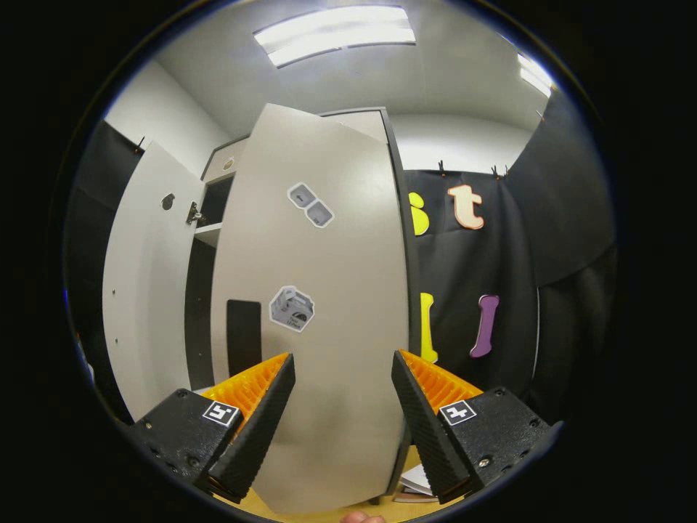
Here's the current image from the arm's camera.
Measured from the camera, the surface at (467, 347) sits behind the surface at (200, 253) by 0.210 metres.
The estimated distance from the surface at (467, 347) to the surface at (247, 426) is 0.808 metres.
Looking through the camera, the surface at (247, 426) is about 0.055 metres away.
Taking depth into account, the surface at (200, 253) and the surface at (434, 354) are 0.796 metres apart.
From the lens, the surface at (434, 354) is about 0.656 metres away.
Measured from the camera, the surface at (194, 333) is 0.394 metres away.
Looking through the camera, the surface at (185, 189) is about 0.354 metres away.
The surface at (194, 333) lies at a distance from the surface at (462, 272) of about 0.858 metres.
